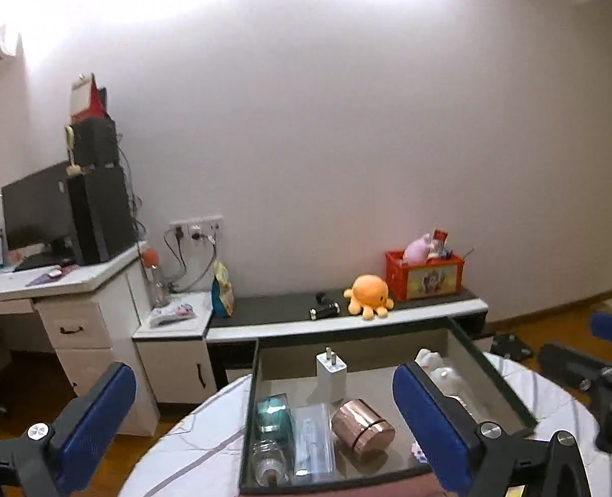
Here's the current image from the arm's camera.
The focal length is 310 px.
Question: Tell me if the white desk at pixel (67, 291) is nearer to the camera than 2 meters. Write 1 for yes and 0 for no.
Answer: 1

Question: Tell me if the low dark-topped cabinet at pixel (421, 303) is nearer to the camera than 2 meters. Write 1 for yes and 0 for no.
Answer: 1

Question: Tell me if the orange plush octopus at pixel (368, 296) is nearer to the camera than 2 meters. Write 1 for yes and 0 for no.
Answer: 1

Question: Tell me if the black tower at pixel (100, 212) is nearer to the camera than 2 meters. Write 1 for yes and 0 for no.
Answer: 1

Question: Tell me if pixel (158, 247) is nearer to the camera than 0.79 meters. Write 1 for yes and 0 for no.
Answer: 0

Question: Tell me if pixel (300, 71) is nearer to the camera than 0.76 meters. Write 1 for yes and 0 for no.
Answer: 0

